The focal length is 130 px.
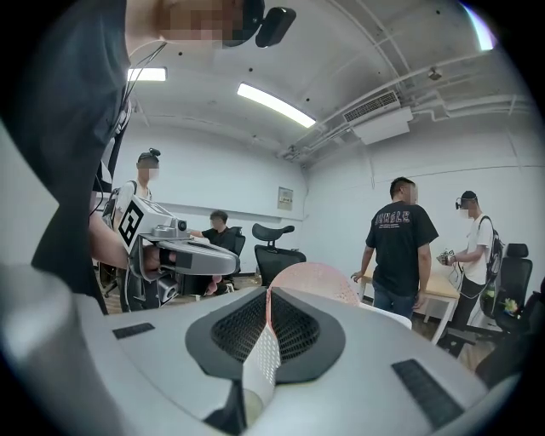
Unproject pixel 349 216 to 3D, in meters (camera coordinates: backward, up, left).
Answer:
(-2.452, 0.131, -1.667)

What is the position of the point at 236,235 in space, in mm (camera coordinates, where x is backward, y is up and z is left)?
(-2053, -204, 550)

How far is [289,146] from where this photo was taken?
254.4 cm

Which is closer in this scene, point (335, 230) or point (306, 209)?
point (335, 230)

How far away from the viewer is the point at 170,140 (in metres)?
1.993

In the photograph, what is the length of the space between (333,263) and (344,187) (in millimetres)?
1719

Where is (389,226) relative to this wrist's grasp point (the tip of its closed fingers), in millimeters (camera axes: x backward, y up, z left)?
(-602, 31, -841)

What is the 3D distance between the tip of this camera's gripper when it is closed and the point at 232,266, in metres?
0.061

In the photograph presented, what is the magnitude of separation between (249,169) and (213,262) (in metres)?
3.017

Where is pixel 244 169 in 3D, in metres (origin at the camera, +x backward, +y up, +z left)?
(-2.789, 1.235, 0.579)

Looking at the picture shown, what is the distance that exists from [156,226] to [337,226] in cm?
303.0

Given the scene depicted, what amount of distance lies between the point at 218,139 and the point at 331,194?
2913mm

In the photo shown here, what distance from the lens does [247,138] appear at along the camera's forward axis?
2.622 meters

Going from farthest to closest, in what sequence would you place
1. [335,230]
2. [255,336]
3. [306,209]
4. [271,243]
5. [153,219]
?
[306,209] → [335,230] → [271,243] → [153,219] → [255,336]

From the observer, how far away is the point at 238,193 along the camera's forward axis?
2755 millimetres

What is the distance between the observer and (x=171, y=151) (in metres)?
2.034

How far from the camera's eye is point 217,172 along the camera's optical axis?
251.6cm

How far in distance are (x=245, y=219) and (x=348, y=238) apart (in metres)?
2.271

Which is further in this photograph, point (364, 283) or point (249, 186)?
point (249, 186)

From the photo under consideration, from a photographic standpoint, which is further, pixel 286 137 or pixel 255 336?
pixel 286 137

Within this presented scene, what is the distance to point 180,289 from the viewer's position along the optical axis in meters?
0.175

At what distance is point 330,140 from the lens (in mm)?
2705

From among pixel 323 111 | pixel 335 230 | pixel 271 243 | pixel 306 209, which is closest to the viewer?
pixel 271 243

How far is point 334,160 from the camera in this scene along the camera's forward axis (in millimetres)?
2815

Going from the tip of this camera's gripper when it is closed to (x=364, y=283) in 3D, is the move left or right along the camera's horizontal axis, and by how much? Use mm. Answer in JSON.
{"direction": "right", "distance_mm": 1037}

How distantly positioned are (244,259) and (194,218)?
1429 mm

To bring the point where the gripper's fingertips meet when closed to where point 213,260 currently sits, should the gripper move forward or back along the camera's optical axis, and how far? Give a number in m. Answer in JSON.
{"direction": "forward", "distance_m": 0.039}
